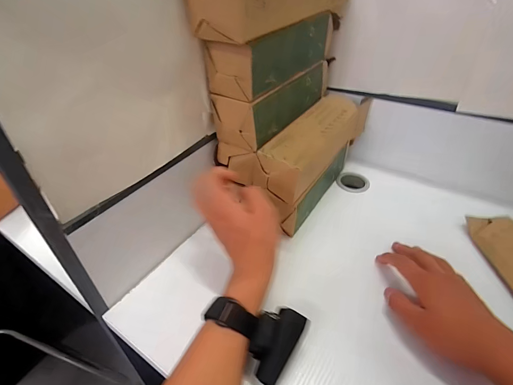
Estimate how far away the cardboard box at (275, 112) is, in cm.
45.0
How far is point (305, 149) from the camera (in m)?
0.436
